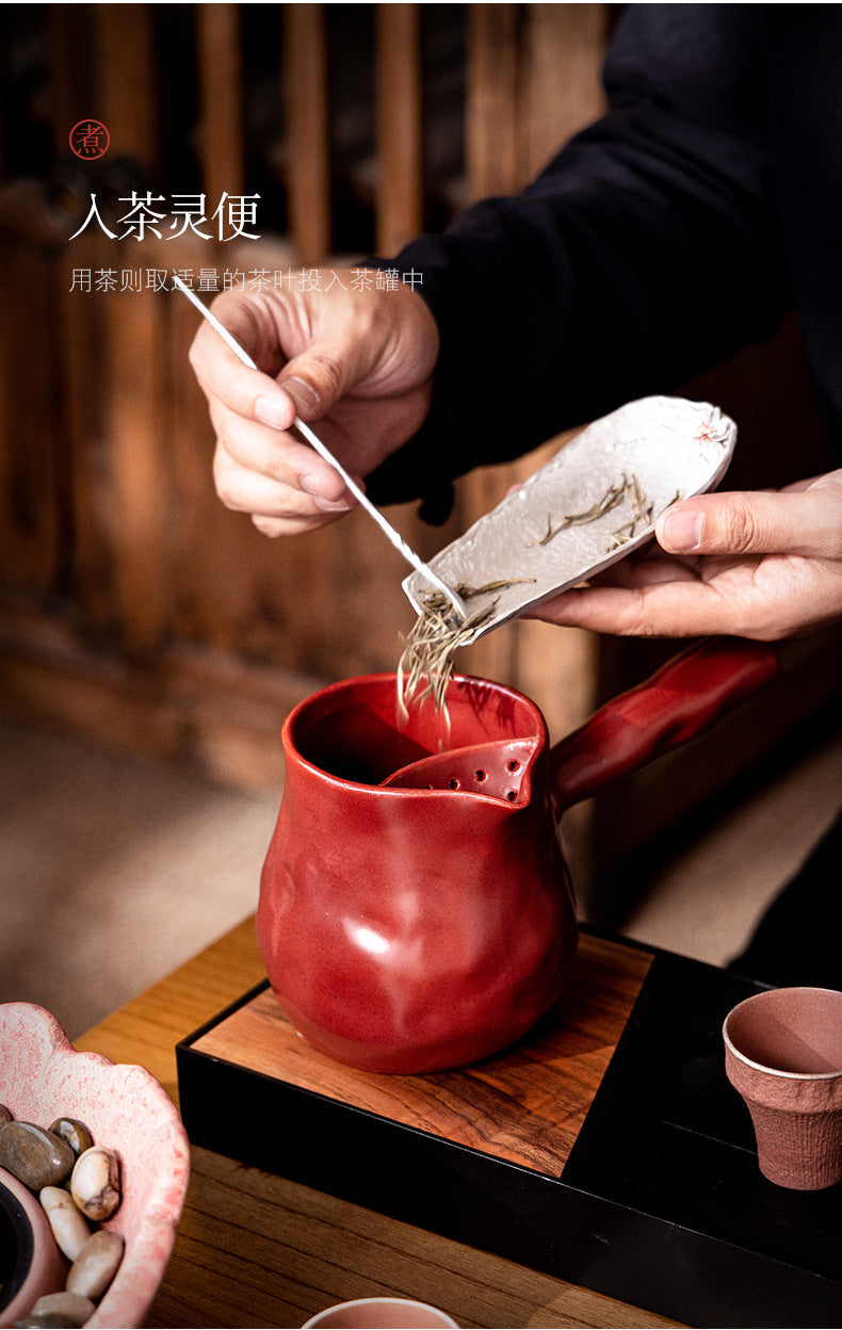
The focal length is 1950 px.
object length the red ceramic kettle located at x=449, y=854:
18.0 centimeters
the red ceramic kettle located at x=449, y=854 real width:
11.9 centimeters
